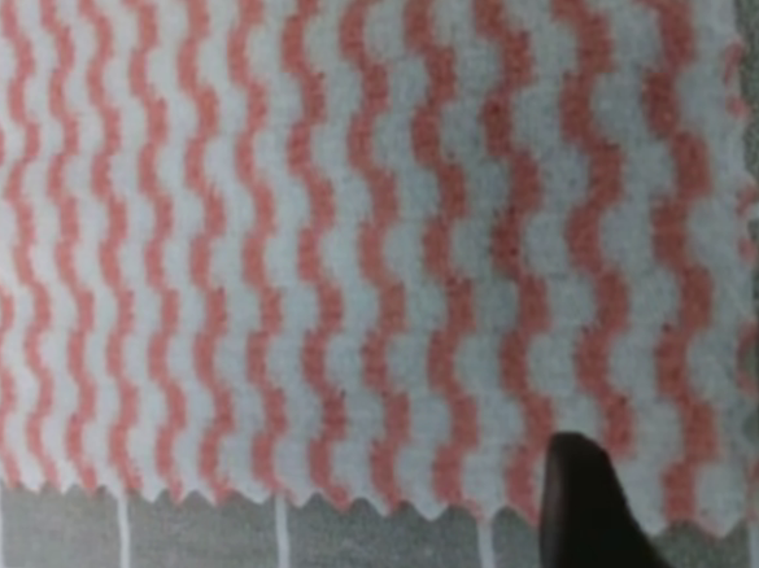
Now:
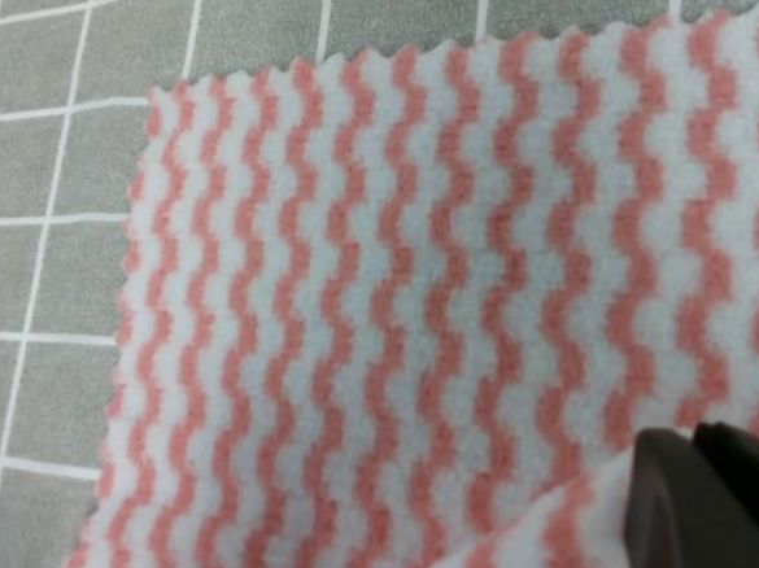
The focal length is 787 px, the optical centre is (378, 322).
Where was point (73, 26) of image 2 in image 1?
out of view
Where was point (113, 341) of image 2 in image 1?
out of view
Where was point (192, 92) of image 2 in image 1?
out of view
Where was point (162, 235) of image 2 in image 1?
out of view
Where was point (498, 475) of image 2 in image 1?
[305, 12]
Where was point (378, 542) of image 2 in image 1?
[207, 124]
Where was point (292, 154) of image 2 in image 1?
out of view
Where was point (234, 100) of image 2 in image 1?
out of view
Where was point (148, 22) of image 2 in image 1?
out of view
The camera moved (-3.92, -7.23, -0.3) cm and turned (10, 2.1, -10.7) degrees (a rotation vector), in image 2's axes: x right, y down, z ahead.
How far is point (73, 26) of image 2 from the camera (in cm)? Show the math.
Same point in image 1: out of view, so can't triangulate
Depth ≈ 27.0 cm
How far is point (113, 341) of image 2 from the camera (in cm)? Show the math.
Same point in image 1: out of view, so can't triangulate
Depth ≈ 23.3 cm
